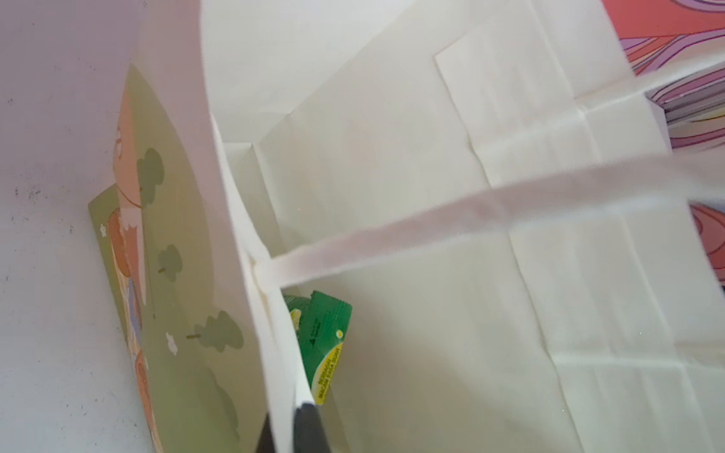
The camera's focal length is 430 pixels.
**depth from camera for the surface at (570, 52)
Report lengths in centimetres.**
Looks like 15.4 cm.

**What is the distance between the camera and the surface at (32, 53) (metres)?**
Around 0.260 m.

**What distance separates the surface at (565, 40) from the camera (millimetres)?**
152 mm from the camera.

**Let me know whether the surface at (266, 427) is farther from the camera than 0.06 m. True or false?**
true

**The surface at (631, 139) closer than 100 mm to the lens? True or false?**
false

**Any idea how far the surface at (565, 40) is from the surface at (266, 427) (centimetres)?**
About 14.4 cm.

